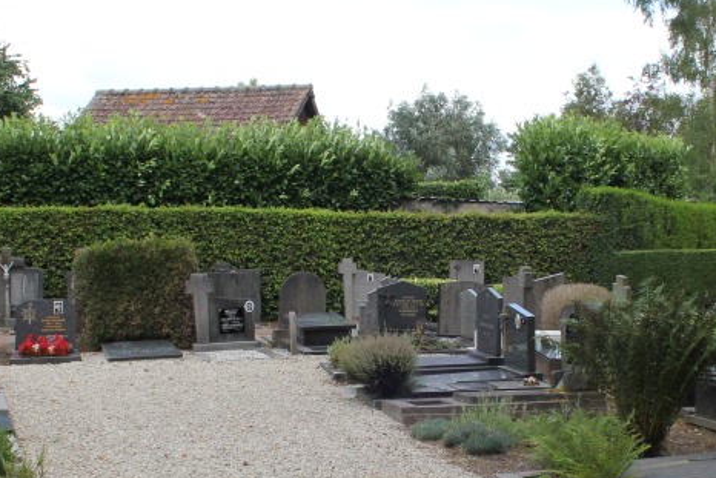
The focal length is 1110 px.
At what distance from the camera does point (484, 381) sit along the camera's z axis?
12897 mm

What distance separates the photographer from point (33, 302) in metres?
16.5

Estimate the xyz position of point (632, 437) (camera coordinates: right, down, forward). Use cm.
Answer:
(212, 153, 845)

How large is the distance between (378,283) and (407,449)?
9398 mm

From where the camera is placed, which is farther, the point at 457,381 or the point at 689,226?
the point at 689,226

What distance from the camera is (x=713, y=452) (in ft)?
30.1

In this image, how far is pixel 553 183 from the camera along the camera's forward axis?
937 inches

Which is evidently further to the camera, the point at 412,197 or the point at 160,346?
the point at 412,197

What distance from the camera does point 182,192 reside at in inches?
883

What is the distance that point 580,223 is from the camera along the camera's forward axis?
2261 centimetres

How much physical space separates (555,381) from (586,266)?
34.0 ft

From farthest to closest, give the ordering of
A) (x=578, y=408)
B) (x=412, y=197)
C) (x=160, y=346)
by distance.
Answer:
(x=412, y=197)
(x=160, y=346)
(x=578, y=408)

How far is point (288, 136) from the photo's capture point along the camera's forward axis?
23342mm

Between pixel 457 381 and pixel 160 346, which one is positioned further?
pixel 160 346

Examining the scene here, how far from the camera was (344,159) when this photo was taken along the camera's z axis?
2340 cm

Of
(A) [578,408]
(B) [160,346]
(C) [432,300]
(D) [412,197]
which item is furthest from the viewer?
(D) [412,197]

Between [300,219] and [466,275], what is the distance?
3.30 meters

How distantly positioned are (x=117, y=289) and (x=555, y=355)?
24.5 feet

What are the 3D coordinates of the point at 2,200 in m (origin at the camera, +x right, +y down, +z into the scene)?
(-6.74, -0.71, 21.59)

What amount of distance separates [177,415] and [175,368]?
3617mm

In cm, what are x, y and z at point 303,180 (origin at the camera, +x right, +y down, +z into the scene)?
(-111, -119, 2304)

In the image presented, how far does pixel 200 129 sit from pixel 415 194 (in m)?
4.84

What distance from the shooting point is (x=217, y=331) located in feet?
56.5
